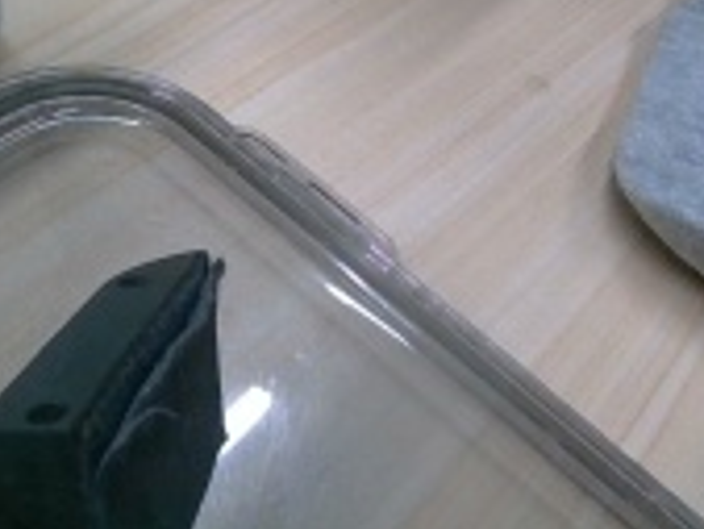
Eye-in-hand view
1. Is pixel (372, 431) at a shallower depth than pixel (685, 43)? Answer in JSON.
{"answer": true}
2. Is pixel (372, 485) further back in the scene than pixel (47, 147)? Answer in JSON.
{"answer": false}
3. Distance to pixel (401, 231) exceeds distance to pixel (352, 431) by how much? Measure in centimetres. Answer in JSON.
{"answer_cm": 2.9}
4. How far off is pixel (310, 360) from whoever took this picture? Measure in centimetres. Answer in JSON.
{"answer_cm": 16.0}
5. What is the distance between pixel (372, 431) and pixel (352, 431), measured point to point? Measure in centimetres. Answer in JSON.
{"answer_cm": 0.4}
